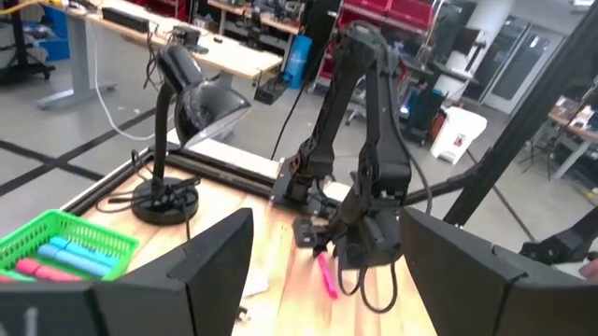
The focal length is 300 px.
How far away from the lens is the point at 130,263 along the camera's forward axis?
19.34 inches

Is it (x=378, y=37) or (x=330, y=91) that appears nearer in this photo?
(x=378, y=37)

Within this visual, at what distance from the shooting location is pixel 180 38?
1851 millimetres

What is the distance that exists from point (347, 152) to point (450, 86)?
67.48 inches

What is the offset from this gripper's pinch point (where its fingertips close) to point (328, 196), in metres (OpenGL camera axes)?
(0.063, -0.051, -0.713)

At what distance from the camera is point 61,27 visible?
2933mm

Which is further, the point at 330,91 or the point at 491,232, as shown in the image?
the point at 491,232

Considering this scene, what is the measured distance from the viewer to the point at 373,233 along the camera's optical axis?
1.465ft

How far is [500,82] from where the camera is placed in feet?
15.999

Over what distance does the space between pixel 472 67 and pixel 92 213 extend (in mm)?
4307

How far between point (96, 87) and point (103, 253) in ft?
8.856

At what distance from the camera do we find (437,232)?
83 mm

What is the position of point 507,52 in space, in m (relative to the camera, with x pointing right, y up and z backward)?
(3.227, 1.850, -4.682)

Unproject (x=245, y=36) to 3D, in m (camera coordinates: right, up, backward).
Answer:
(-0.584, 1.391, -3.125)

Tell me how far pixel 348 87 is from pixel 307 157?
0.562 feet

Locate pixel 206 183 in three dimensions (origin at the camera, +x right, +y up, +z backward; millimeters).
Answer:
(-228, -30, -722)

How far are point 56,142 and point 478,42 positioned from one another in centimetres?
424.2

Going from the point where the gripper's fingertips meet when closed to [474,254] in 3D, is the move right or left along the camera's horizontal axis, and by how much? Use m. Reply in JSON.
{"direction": "right", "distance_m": 0.030}

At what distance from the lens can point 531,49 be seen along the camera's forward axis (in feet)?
15.159

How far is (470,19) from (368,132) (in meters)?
4.678

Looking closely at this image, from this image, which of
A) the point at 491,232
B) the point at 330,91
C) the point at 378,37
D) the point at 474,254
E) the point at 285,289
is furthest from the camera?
the point at 491,232

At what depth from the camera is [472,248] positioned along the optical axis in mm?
72

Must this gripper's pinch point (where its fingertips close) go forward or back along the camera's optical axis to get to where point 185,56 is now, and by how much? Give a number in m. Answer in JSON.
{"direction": "forward", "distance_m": 0.360}

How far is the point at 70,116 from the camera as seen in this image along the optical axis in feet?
7.441

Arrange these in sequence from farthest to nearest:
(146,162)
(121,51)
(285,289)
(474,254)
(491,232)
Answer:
1. (121,51)
2. (491,232)
3. (146,162)
4. (285,289)
5. (474,254)

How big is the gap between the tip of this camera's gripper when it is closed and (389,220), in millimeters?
361
